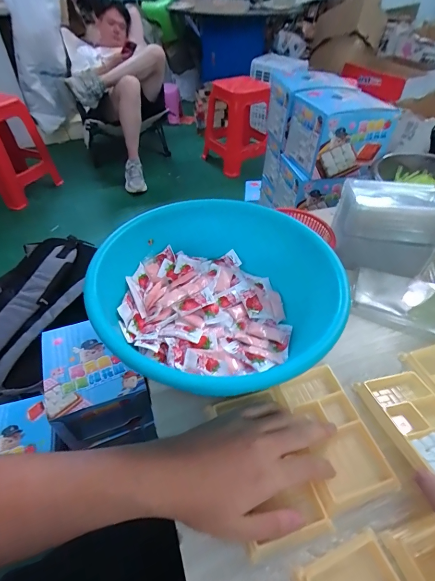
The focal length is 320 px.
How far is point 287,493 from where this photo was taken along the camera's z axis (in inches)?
11.61

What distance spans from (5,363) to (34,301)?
16.7 centimetres

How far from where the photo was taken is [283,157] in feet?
2.586

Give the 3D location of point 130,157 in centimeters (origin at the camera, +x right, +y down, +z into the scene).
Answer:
(-42.2, -64.7, 156.6)

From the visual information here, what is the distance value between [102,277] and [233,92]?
5.032 ft

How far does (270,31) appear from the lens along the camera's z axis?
7.344ft

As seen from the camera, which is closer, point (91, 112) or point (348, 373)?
point (348, 373)

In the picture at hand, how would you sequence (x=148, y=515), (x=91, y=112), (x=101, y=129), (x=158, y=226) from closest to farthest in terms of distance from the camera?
1. (x=148, y=515)
2. (x=158, y=226)
3. (x=91, y=112)
4. (x=101, y=129)

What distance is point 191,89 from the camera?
7.203 feet

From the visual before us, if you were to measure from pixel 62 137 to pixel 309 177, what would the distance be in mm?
1813

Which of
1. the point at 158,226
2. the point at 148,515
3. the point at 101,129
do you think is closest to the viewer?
the point at 148,515

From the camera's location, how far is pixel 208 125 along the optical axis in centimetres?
188.4

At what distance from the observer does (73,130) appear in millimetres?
1875

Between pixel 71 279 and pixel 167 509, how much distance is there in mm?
709

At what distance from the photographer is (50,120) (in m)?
2.080

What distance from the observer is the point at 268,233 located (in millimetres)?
451

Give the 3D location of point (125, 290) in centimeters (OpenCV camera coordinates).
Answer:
(-11.9, 0.0, 41.6)

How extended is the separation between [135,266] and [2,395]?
559 mm

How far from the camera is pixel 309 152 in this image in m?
0.671

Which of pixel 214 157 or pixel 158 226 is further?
pixel 214 157

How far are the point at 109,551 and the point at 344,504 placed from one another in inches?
15.82

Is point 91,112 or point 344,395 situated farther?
point 91,112

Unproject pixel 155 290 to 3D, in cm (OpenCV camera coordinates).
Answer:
(-8.4, 0.0, 43.3)
